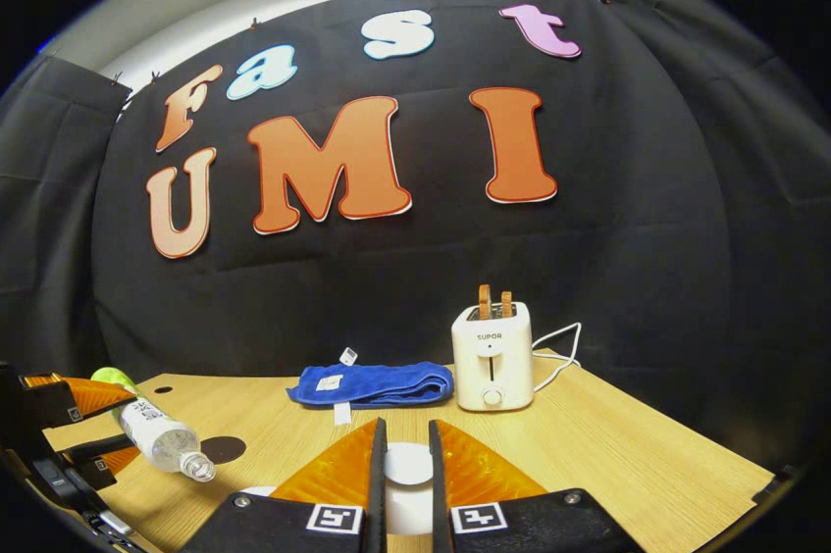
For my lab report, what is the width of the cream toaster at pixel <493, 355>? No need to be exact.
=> About 11 cm, judging by the image.
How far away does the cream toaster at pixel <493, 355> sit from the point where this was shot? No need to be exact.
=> That's 39 cm.
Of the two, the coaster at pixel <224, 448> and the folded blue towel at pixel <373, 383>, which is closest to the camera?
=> The coaster is closer.
